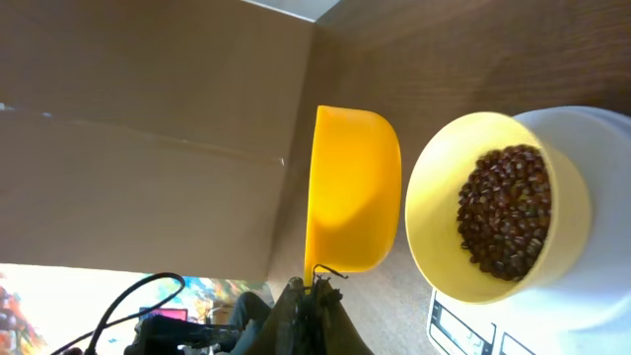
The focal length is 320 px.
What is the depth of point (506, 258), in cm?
21.2
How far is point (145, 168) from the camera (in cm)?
89.3
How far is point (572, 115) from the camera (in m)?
0.193
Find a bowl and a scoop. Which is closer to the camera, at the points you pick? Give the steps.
Bowl: at (494, 206), depth ~ 22.5 cm
Scoop: at (352, 187), depth ~ 10.7 cm
Comparison: 10.7 < 22.5
Answer: scoop
